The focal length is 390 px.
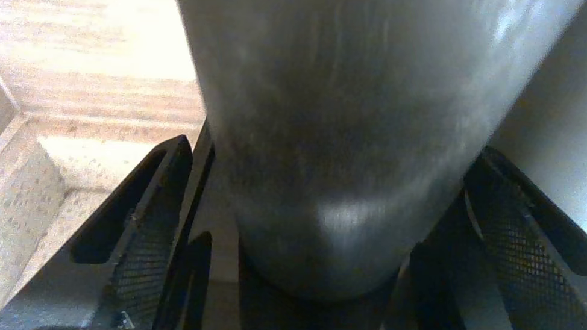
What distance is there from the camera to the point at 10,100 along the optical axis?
0.208 metres

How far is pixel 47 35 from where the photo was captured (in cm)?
18.1

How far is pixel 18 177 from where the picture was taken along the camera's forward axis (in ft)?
0.656

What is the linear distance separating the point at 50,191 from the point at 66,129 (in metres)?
0.040

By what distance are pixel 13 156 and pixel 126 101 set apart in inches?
2.48

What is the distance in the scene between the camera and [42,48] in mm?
186

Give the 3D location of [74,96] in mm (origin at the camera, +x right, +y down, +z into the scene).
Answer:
(-117, -36, 208)

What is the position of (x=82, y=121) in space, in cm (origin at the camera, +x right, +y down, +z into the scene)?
(-11.9, -2.4, 21.9)

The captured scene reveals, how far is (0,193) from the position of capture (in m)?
0.187

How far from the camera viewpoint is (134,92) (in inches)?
8.26

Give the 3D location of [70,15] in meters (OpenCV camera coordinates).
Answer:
(-0.099, -0.067, 0.174)

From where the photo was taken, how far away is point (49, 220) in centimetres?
22.7

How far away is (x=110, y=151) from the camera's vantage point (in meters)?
0.220

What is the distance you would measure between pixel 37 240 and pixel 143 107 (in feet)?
0.314

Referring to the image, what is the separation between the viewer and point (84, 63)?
193mm
